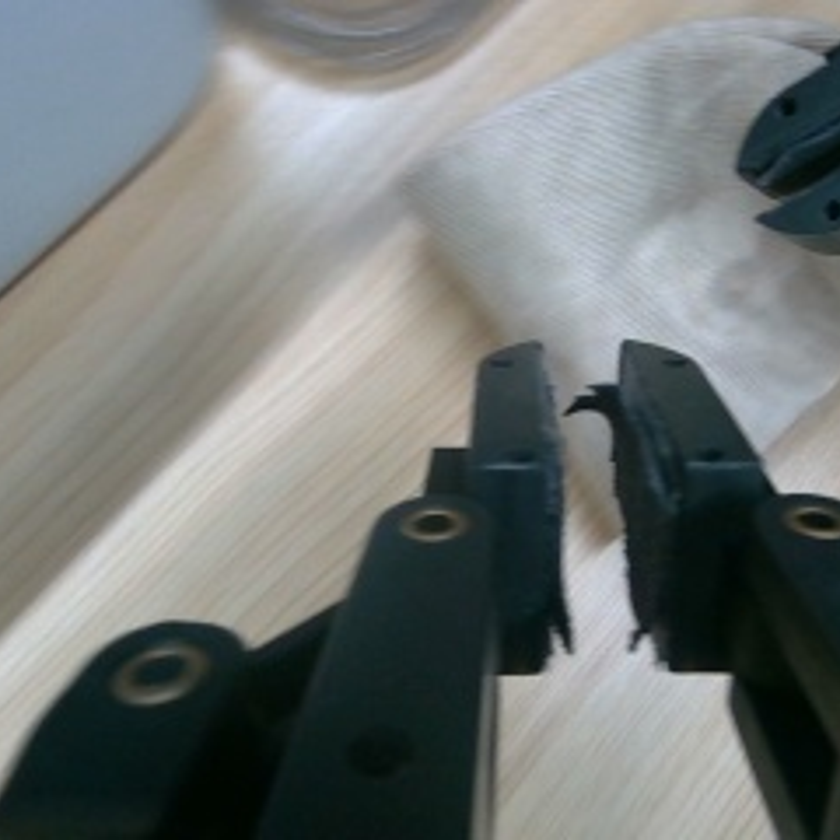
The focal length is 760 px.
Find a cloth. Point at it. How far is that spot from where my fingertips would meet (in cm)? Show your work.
Where the fingertips would meet: pixel (562, 387), depth: about 10.8 cm
Cloth: pixel (582, 201), depth: about 15.1 cm
Ahead = object depth - fingertip depth = 15.1 - 10.8 = 4.3 cm
Right of the fingertips: about 0.6 cm
Down from the fingertips: about -3.9 cm
Total distance = sqrt(ahead^2 + right^2 + down^2) = sqrt(4.3^2 + 0.6^2 + (-3.9)^2) = 5.8 cm
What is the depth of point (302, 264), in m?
0.160
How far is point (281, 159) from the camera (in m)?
0.163
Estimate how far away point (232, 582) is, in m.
0.147
